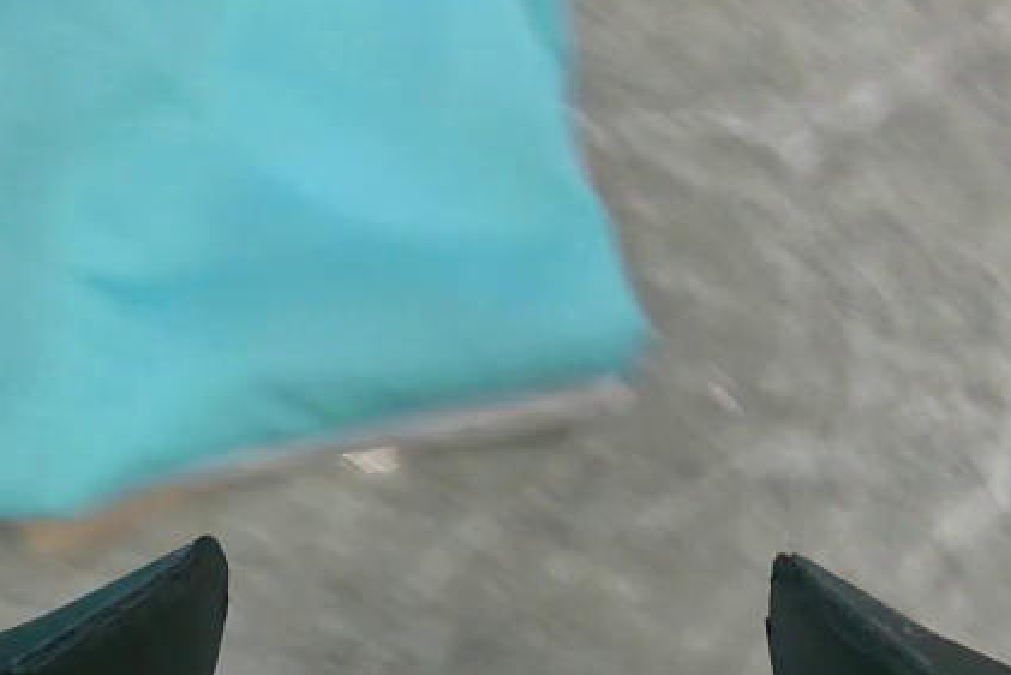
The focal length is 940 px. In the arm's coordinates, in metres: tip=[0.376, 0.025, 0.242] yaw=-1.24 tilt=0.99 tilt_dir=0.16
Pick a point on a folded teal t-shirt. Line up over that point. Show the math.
Folded teal t-shirt: pixel (202, 190)
Going straight down, the gripper lands at: (376, 555)
Offset right in the image ≈ -0.063 m
Offset up in the image ≈ 0.114 m
Image right, in the arm's axes = (cos(yaw), sin(yaw)) = (cos(-1.24), sin(-1.24)) = (0.325, -0.946)
Image up, in the arm's axes = (-sin(yaw), cos(yaw)) = (0.946, 0.325)
Move = offset right · image right + offset up · image up = -0.063 · (0.325, -0.946) + 0.114 · (0.946, 0.325) = (0.087, 0.097) m
New position = tip + move = (0.376, 0.025) + (0.087, 0.097) = (0.463, 0.122) m
Length of the move = √(0.087² + 0.097²) = 0.130 m
Already lined up (within 0.02 m)? 0.130 ≥ 0.02, so no
